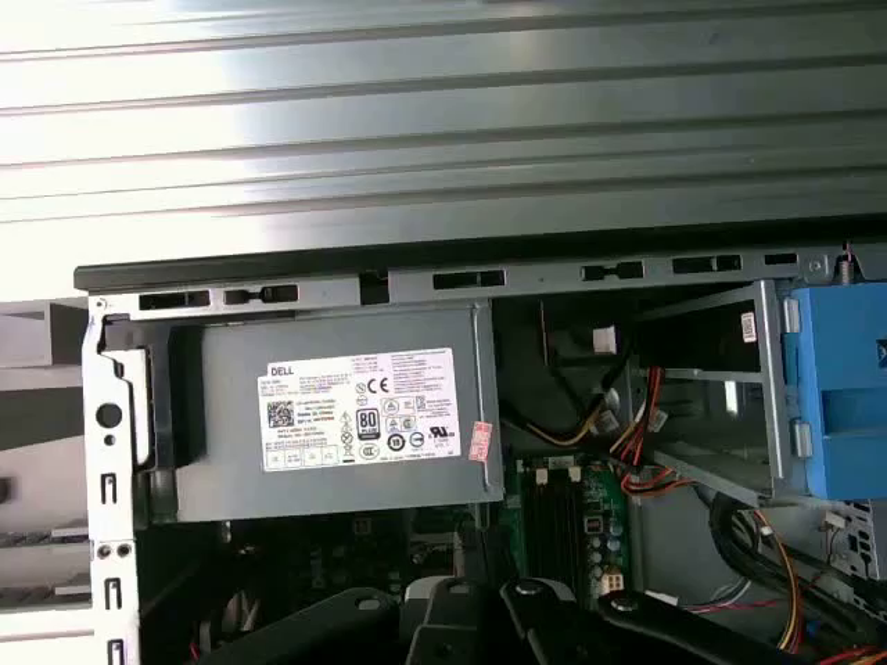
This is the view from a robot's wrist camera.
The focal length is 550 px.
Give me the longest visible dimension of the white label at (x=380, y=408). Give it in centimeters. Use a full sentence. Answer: Judging from the image, the white label at (x=380, y=408) is about 7.7 centimeters long.
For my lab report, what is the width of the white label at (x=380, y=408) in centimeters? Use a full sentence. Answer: For the white label at (x=380, y=408), the width is 4.2 centimeters.
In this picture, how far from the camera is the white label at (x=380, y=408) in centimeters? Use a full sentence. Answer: The distance between the camera and the white label at (x=380, y=408) comes out to 21.5 centimeters.
